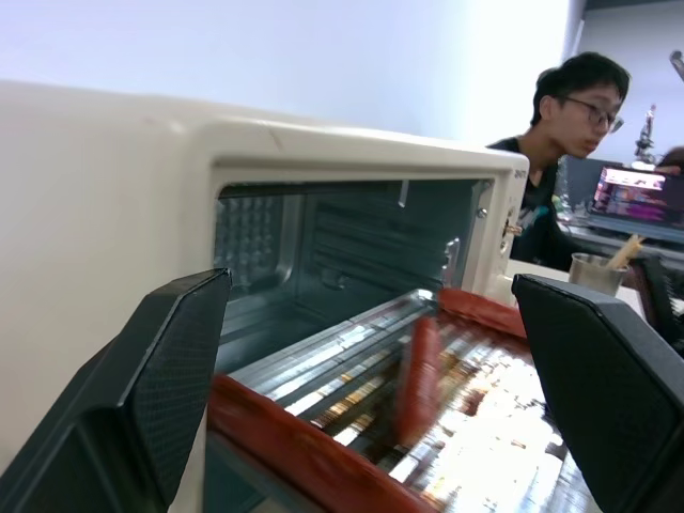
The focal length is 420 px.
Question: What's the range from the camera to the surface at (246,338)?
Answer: 40.1 cm.

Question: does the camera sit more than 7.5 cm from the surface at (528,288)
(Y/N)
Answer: Y.

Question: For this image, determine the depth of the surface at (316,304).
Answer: 46.4 cm.

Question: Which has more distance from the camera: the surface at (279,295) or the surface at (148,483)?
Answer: The surface at (279,295).

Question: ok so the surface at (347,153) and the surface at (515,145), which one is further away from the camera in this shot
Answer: The surface at (515,145).

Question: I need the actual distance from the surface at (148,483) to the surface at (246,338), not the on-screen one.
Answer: 34.5 cm.

